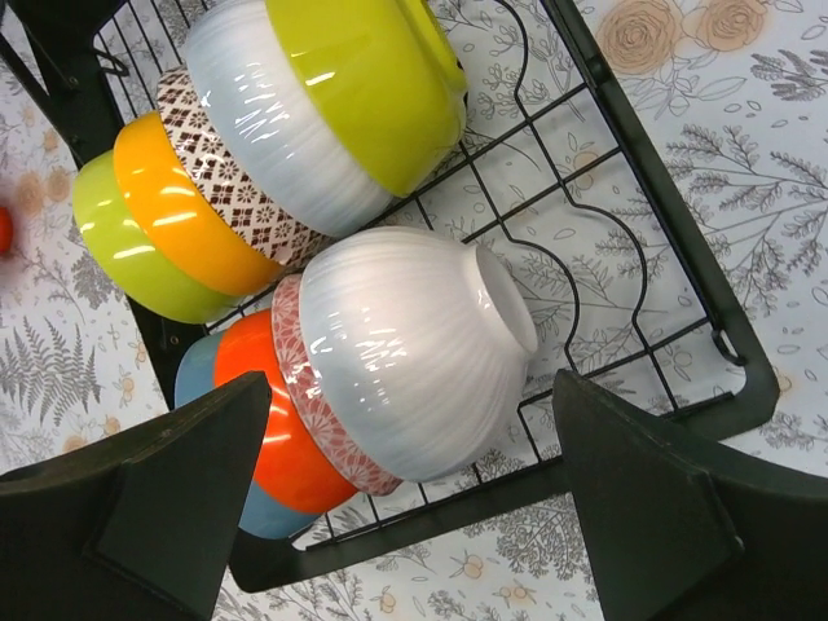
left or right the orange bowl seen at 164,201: Left
